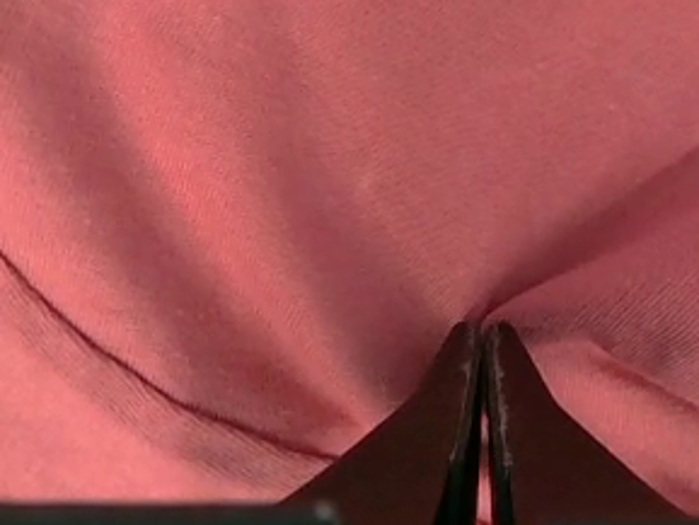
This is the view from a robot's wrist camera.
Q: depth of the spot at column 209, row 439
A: 155 millimetres
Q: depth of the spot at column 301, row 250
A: 141 millimetres
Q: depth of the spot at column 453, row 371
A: 120 millimetres
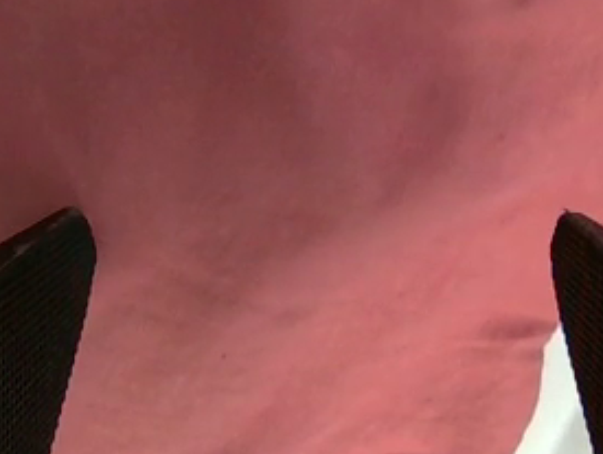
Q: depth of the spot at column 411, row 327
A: 206 millimetres
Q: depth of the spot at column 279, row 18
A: 148 millimetres
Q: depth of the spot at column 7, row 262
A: 117 millimetres
